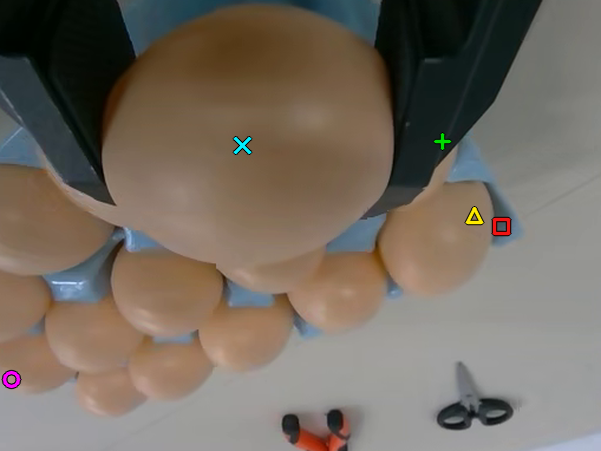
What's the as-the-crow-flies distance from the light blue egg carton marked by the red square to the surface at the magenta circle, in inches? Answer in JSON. {"value_in": 7.9}
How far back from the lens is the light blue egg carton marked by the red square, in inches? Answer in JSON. {"value_in": 6.2}
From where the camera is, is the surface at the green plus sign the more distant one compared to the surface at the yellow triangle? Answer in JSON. {"value": false}
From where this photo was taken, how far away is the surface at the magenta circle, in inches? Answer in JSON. {"value_in": 7.4}
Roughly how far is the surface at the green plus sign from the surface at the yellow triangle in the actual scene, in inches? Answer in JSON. {"value_in": 3.4}
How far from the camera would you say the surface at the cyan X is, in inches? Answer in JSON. {"value_in": 2.5}
